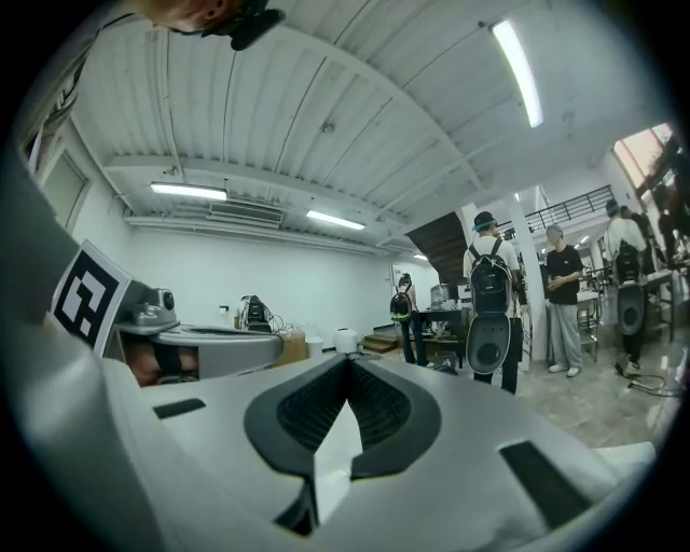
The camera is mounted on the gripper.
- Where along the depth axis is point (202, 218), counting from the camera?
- I'd estimate 90.3 inches.
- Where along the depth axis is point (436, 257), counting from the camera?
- I'd estimate 159.4 inches.
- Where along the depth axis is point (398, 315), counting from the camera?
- I'd estimate 95.4 inches.
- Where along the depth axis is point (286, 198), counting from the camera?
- I'd estimate 101.2 inches.
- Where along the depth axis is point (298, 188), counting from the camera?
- I'd estimate 83.9 inches.
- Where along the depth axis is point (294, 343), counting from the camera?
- I'd estimate 96.4 inches.
